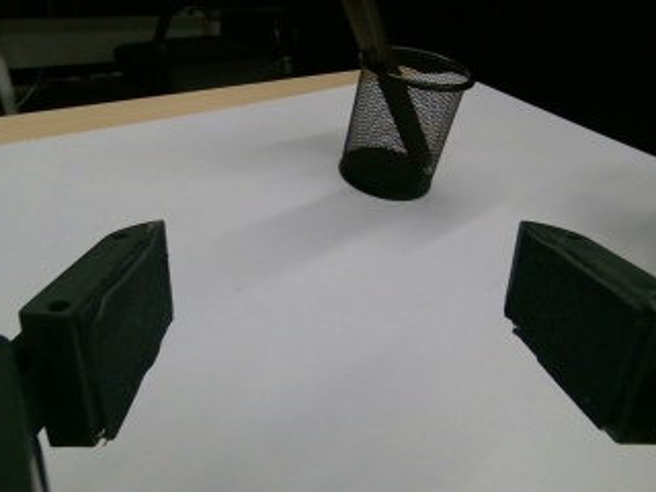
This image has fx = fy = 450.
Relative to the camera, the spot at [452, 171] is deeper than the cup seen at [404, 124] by 10.2 centimeters.
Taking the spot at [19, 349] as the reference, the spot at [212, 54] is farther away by 116.0 centimeters.
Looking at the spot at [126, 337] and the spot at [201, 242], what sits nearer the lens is the spot at [126, 337].
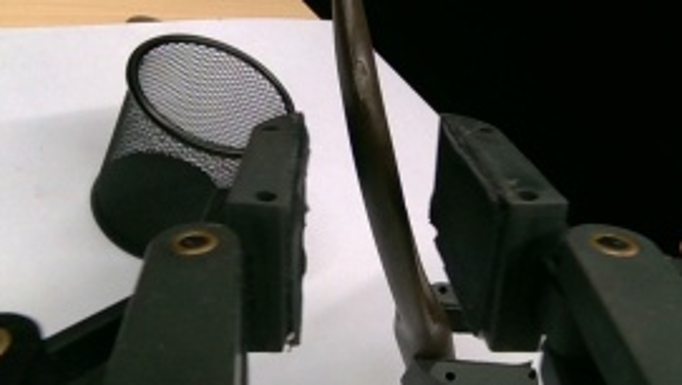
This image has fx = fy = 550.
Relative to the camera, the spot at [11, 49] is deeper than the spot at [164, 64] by 6.6 centimeters.
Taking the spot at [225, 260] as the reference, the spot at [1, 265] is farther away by 19.7 centimeters.
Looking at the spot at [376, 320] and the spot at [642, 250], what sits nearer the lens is the spot at [642, 250].
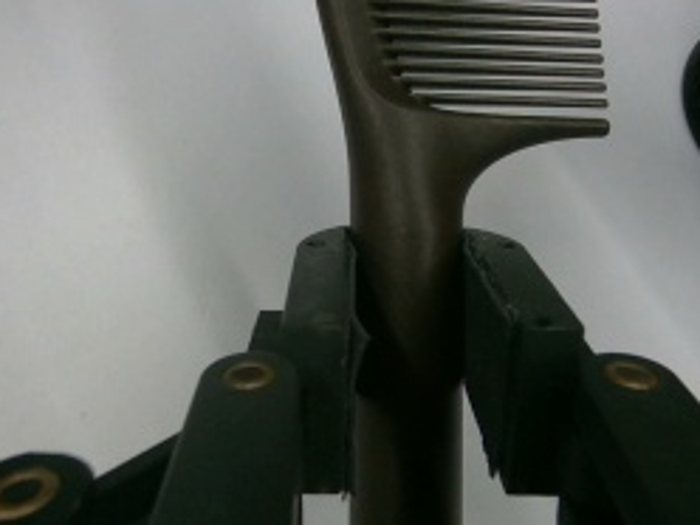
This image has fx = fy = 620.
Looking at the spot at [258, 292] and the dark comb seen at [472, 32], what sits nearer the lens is the dark comb seen at [472, 32].
